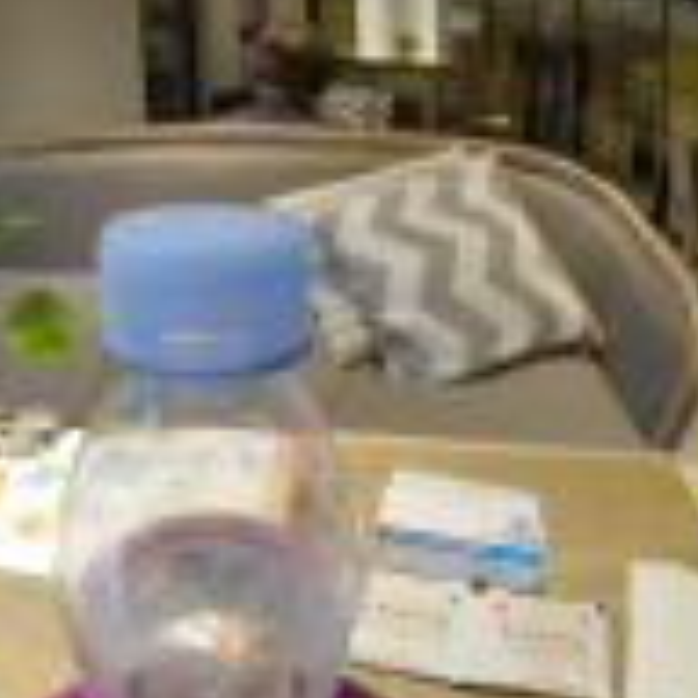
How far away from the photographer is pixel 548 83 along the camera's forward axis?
5.415 m

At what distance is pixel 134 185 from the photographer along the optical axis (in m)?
1.279

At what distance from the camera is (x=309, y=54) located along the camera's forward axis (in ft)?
4.802

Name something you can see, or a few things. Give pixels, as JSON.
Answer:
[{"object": "clear plastic water bottle", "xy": [214, 599]}]

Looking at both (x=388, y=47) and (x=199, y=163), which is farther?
(x=388, y=47)

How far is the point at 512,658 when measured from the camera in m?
0.274

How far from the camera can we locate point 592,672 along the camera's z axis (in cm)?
26.6

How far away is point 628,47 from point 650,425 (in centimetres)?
567.1

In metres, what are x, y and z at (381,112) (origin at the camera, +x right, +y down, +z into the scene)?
(0.230, -1.348, 3.463)

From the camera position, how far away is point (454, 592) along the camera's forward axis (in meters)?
0.312

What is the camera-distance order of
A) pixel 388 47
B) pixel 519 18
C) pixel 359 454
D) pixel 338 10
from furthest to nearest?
pixel 338 10
pixel 519 18
pixel 388 47
pixel 359 454

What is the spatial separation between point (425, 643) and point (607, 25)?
633.6 centimetres

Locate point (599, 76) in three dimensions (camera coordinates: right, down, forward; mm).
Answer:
(2491, -2612, 5291)

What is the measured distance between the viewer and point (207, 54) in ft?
13.816

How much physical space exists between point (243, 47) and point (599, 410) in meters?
5.066

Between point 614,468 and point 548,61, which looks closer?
point 614,468

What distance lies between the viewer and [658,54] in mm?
5074

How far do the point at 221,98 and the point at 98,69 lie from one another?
48.29 inches
